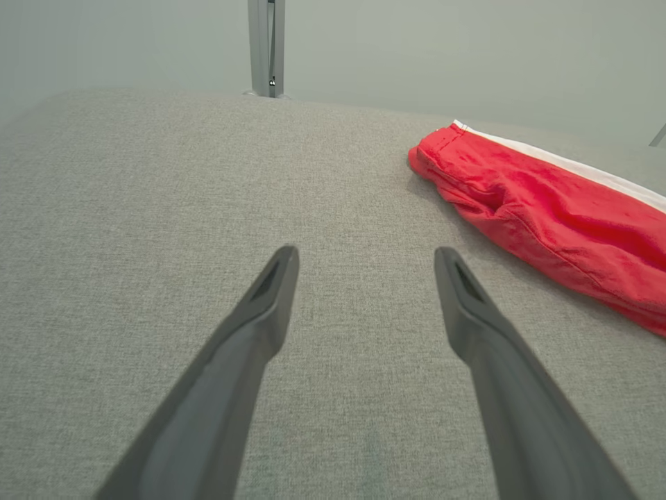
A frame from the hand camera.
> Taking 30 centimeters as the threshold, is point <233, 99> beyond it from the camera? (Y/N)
Y.
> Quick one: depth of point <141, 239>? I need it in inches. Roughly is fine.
Roughly 9 inches.
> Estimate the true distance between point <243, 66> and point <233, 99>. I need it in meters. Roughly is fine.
Roughly 0.32 meters.
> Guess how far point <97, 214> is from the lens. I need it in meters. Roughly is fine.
Roughly 0.24 meters.
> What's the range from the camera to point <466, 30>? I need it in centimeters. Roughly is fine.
Roughly 60 centimeters.
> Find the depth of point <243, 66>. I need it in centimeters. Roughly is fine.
Roughly 64 centimeters.
